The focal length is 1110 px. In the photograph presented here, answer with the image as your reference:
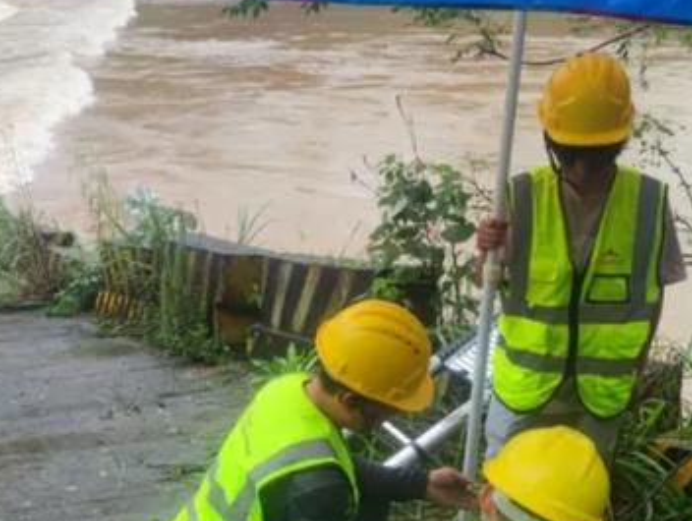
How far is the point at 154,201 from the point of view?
644cm

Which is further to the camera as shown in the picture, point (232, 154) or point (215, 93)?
point (215, 93)

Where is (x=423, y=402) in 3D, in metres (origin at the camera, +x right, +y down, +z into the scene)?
(0.17, 0.32, 2.52)

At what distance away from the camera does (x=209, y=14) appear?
37210 millimetres

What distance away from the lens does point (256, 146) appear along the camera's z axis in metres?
16.7

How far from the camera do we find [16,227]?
24.5 ft

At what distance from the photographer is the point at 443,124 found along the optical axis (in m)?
18.5

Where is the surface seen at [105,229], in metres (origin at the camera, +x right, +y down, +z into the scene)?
(-1.57, -0.21, 7.13)

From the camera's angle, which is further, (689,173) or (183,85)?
(183,85)

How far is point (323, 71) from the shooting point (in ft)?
79.5

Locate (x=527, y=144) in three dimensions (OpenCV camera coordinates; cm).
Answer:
(261, -166, 1630)

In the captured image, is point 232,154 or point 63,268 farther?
point 232,154

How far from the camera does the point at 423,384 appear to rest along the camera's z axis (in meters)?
2.54

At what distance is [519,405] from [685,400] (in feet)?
6.33

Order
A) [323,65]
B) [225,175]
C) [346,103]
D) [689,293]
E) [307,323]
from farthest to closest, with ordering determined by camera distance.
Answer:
[323,65] > [346,103] > [225,175] > [689,293] > [307,323]

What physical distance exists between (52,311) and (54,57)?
68.1ft

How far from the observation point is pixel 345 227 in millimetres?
12528

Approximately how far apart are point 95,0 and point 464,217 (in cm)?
3883

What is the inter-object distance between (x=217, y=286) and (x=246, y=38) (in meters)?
25.5

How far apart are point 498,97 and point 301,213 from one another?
8.88 meters

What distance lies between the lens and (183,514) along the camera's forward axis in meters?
2.76

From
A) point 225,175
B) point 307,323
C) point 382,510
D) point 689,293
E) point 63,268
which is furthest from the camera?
point 225,175

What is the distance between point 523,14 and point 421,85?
19.6m
